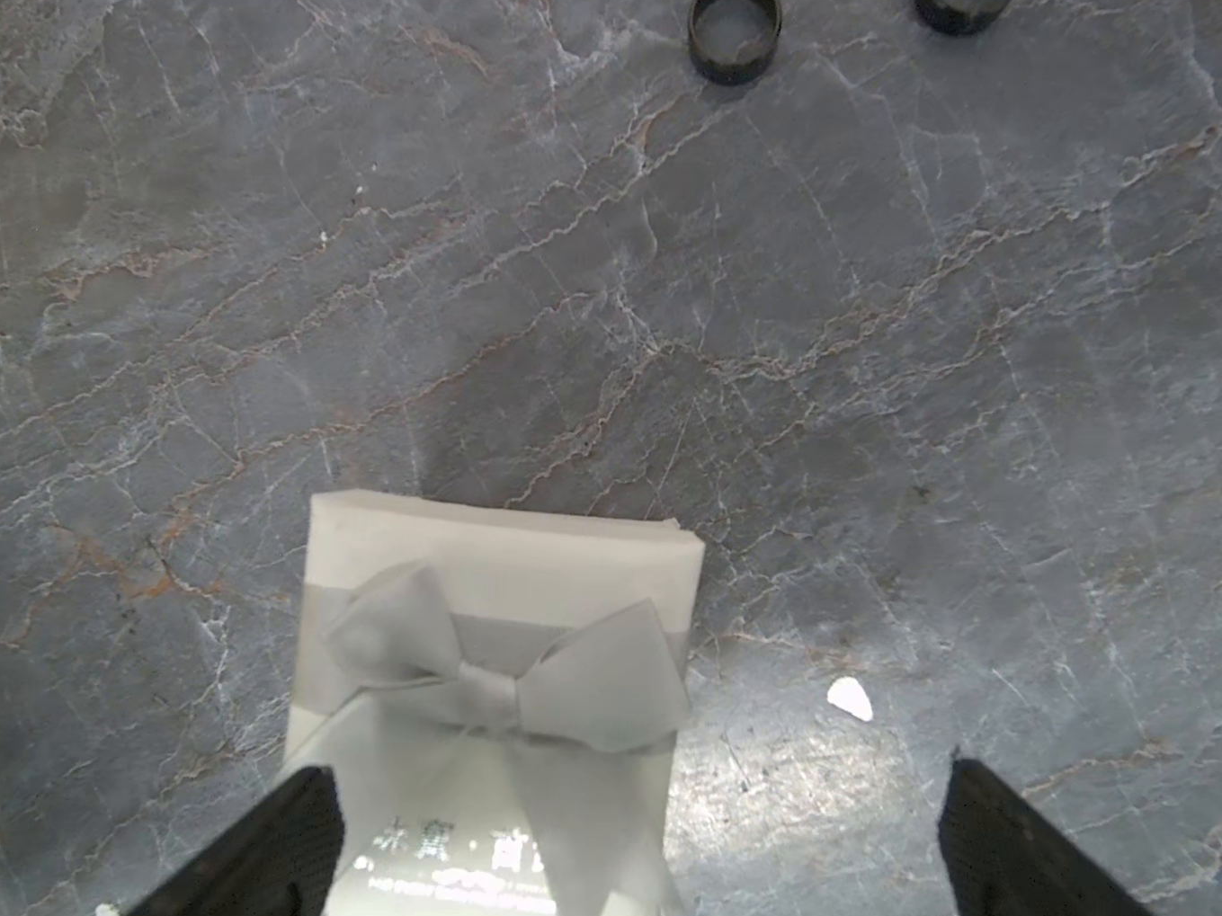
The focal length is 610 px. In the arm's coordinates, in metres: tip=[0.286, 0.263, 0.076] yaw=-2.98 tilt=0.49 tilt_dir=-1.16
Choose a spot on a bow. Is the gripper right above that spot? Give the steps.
Bow: at (596, 698)
Spot straight below the gripper: (642, 759)
Gap right in the picture ≈ -0.007 m
Gap up in the picture ≈ 0.012 m
Picture right, in the arm's axes = (cos(yaw), sin(yaw)) = (cos(-2.98), sin(-2.98)) = (-0.987, -0.161)
Picture up, in the arm's axes = (-sin(yaw), cos(yaw)) = (0.161, -0.987)
Move = gap right × picture right + gap up × picture up = -0.007 × (-0.987, -0.161) + 0.012 × (0.161, -0.987) = (0.009, -0.011) m
Goal = tip + move = (0.286, 0.263) + (0.009, -0.011) = (0.295, 0.252) m
Length of the move = √(0.009² + (-0.011)²) = 0.014 m
Lined up (within 0.02 m)? 0.014 < 0.02, so yes
